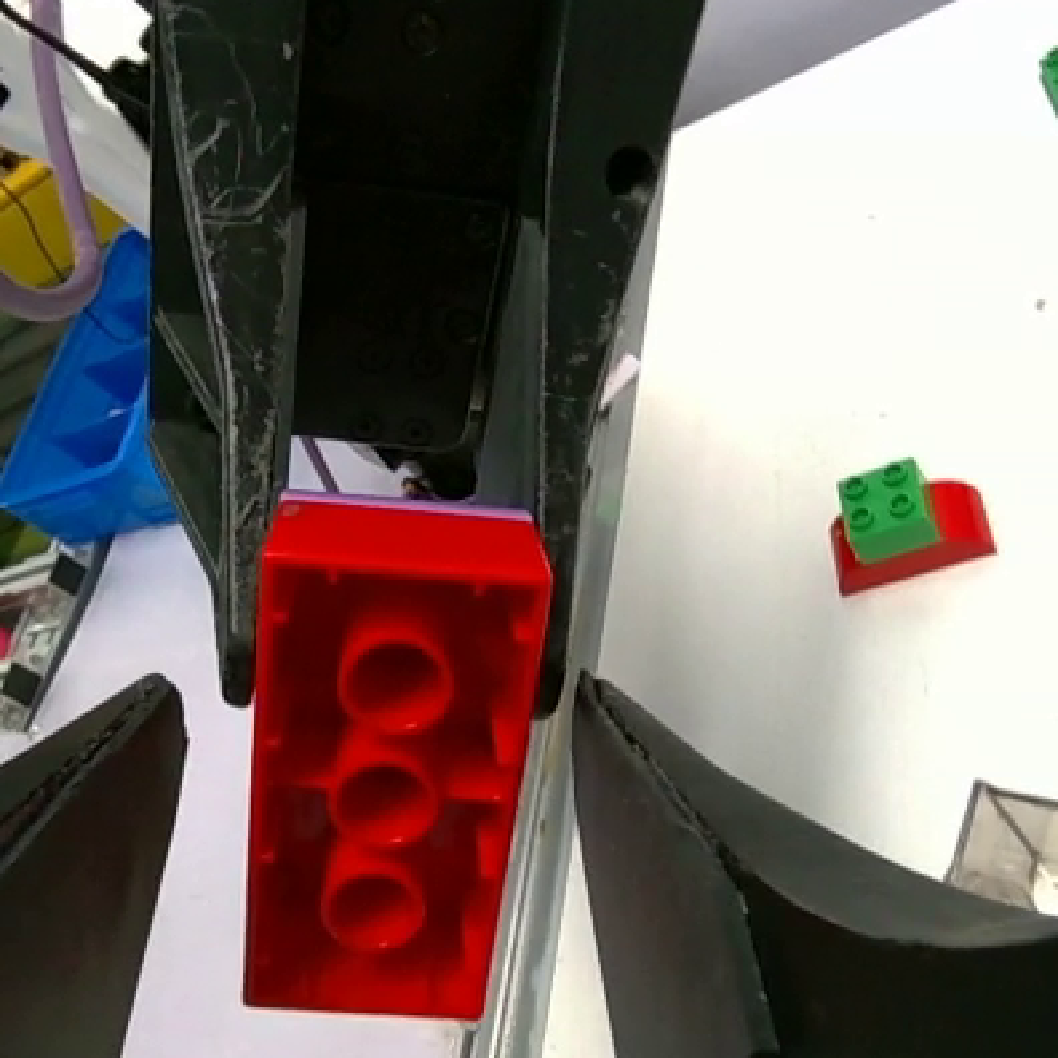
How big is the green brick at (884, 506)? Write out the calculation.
True size ≈ 3.5 cm
Endpoints: (873, 472), (900, 553)
Size in the image = √((900 - 873)² + (553 - 472)²) = 85 px
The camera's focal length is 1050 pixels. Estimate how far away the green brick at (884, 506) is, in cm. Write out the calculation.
Distance = focal length × true size / size in the image = 1050 × 3.5 / 85 = 43.2 cm
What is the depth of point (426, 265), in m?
0.186
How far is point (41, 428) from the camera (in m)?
0.975
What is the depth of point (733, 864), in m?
0.083
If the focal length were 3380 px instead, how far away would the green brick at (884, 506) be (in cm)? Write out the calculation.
Distance = focal length × true size / size in the image = 3380 × 3.5 / 85 = 139.2 cm
